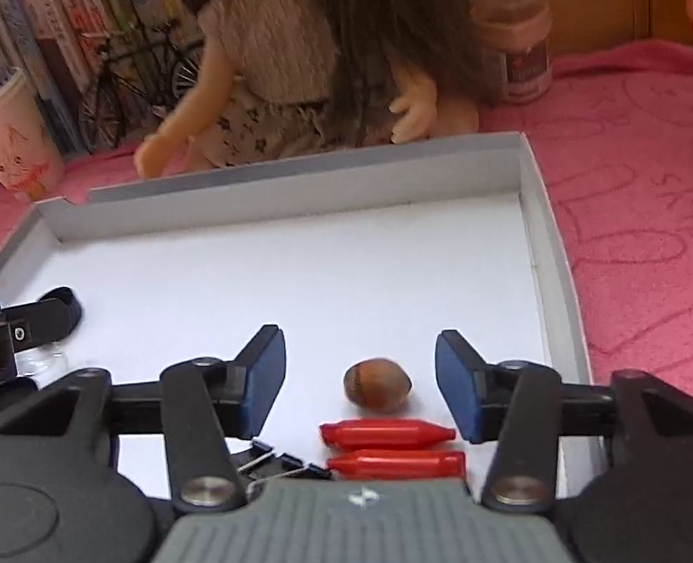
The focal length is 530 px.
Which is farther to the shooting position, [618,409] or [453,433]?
[453,433]

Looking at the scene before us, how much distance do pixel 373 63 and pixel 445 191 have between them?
81 mm

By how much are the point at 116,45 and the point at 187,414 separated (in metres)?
0.41

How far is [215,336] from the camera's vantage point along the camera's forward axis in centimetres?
23.5

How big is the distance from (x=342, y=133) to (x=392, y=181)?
0.208 feet

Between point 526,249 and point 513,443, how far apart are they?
6.58 inches

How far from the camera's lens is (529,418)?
0.253 ft

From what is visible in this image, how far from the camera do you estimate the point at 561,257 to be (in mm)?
174

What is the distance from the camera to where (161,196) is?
0.28m

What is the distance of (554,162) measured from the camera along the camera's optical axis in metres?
0.27

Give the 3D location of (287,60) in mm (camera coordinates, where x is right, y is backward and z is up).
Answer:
(-35, -287, 126)

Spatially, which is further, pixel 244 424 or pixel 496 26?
pixel 496 26

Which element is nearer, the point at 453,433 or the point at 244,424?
the point at 244,424

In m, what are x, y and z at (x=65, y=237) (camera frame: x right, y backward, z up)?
(-0.187, -0.319, 0.024)

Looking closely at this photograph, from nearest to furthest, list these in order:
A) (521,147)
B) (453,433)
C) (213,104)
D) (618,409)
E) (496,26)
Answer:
(618,409) < (453,433) < (521,147) < (496,26) < (213,104)

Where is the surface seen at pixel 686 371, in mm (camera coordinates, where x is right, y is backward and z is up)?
(123, -165, -37)

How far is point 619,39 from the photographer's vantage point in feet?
1.04

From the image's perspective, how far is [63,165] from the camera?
42.1 centimetres

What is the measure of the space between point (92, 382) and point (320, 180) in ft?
0.63

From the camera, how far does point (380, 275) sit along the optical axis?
0.24 metres

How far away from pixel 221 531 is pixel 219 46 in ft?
1.01

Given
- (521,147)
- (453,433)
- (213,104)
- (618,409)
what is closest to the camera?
(618,409)

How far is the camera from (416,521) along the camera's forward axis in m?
0.06
